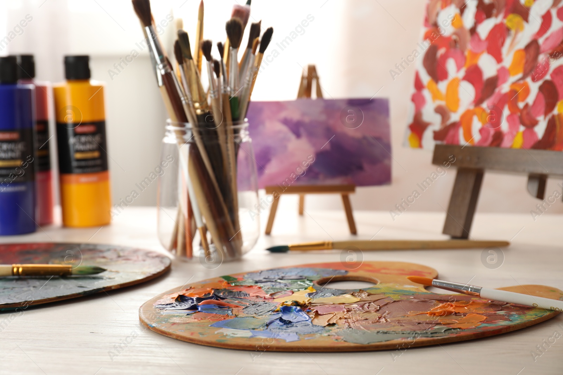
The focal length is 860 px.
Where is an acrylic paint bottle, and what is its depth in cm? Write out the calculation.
Location: (41, 138)
Opposite edges: (31, 54), (48, 223)
Size in pixels = √((48 − 31)² + (223 − 54)²) = 170 px
Physical size ≈ 18.7 cm
Distance = focal length × physical size / size in pixels = 860 × 18.7 / 170 = 94.6 cm
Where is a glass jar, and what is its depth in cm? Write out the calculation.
Location: (208, 193)
Opposite edges: (204, 125), (210, 267)
Size in pixels = √((210 − 204)² + (267 − 125)²) = 142 px
Physical size ≈ 13.0 cm
Distance = focal length × physical size / size in pixels = 860 × 13.0 / 142 = 78.7 cm
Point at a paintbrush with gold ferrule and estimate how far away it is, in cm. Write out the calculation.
Location: (390, 244)
Opposite edges: (268, 248), (509, 243)
Size in pixels = √((509 − 268)² + (248 − 243)²) = 241 px
Physical size ≈ 23.0 cm
Distance = focal length × physical size / size in pixels = 860 × 23.0 / 241 = 82.1 cm
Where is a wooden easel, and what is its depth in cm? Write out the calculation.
Location: (311, 188)
Opposite edges: (301, 215), (308, 65)
Size in pixels = √((308 − 301)² + (215 − 65)²) = 150 px
Physical size ≈ 15.8 cm
Distance = focal length × physical size / size in pixels = 860 × 15.8 / 150 = 90.6 cm
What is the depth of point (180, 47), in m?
0.745
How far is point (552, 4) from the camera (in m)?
0.803
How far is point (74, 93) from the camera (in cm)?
90.9
